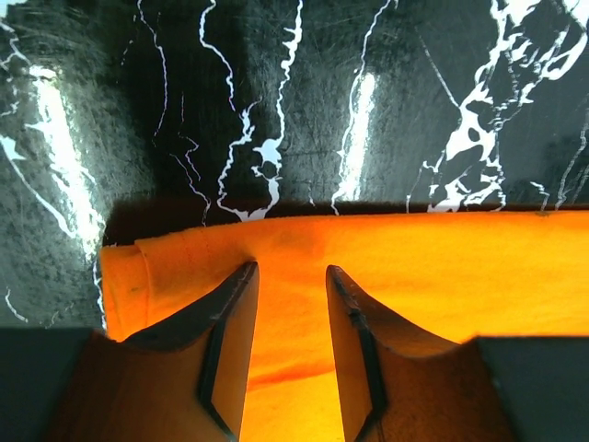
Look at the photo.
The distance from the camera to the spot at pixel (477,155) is 6.5 in.
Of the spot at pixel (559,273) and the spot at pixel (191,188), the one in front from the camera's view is the spot at pixel (191,188).
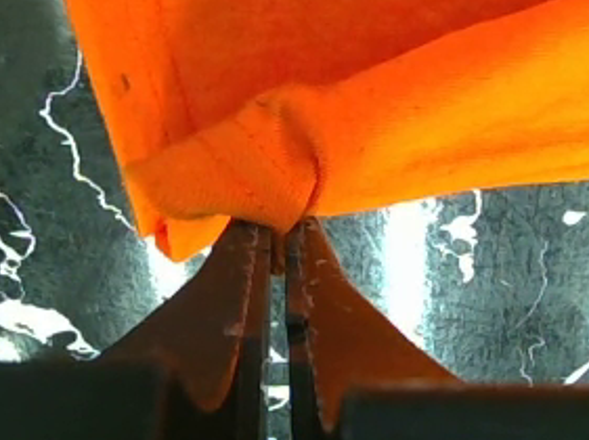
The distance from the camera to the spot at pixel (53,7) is 6.8 in.
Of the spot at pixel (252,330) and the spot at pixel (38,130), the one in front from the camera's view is the spot at pixel (252,330).
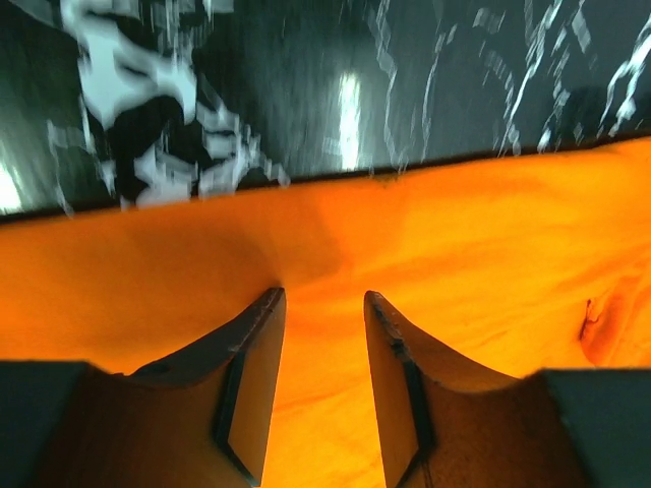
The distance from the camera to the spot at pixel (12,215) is 4.1 in.
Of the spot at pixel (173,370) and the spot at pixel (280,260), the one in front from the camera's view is the spot at pixel (173,370).
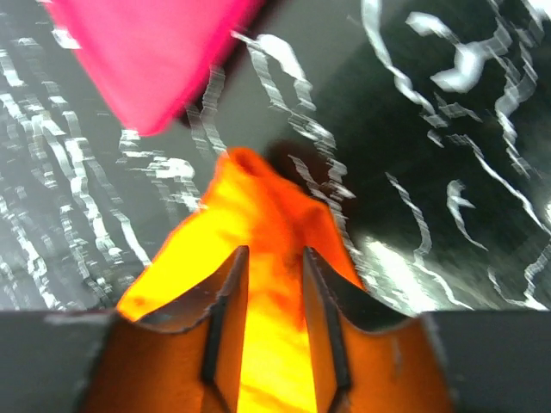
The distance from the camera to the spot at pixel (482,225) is 5.2 in.
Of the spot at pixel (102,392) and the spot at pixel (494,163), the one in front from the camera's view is the spot at pixel (102,392).
